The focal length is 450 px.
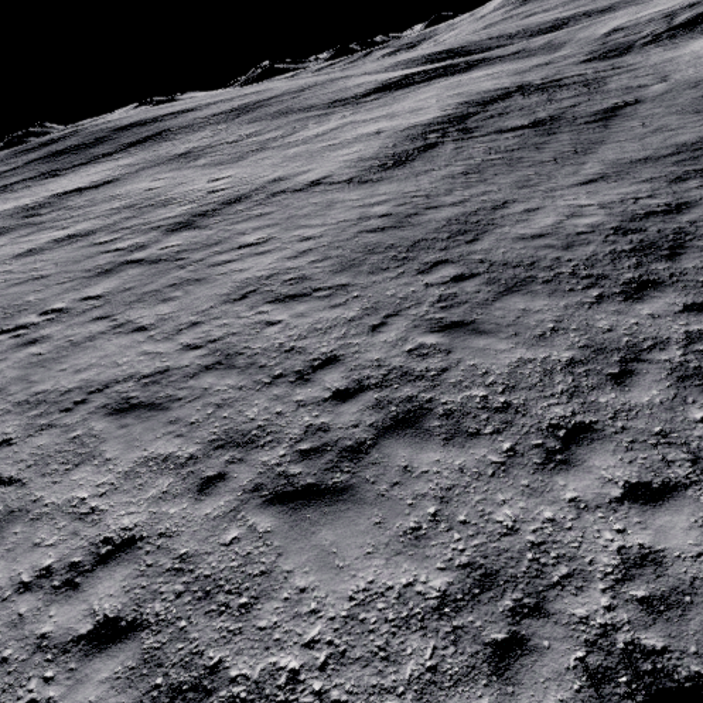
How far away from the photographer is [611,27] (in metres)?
37.8

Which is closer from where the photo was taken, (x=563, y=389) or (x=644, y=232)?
(x=563, y=389)

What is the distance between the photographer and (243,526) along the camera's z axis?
17.6ft

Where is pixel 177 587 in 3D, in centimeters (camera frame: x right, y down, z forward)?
(-190, 260, 486)

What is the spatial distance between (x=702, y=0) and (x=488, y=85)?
20587 mm

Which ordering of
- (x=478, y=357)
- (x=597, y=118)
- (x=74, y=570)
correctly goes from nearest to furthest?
(x=74, y=570) < (x=478, y=357) < (x=597, y=118)

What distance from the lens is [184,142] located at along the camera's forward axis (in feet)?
146

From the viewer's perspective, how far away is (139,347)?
32.9ft

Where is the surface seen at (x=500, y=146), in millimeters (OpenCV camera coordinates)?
(5746, -7843, 17820)

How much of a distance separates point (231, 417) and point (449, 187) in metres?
11.3

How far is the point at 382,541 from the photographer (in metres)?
4.83

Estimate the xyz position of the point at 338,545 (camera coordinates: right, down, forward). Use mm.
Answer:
(-137, 2158, 4898)

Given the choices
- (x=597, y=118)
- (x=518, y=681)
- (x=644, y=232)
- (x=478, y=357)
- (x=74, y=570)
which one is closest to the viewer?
(x=518, y=681)

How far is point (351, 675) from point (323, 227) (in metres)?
12.5

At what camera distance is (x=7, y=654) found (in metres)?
4.59

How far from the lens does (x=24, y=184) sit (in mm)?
47704

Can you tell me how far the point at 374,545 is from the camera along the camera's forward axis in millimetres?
4811

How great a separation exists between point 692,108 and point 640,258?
12023 mm

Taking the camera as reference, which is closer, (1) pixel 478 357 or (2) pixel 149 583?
(2) pixel 149 583

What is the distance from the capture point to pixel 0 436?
8109 millimetres

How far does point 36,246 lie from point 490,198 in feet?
66.6

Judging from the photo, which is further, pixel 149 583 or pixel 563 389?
pixel 563 389

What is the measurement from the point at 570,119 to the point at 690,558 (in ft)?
64.0
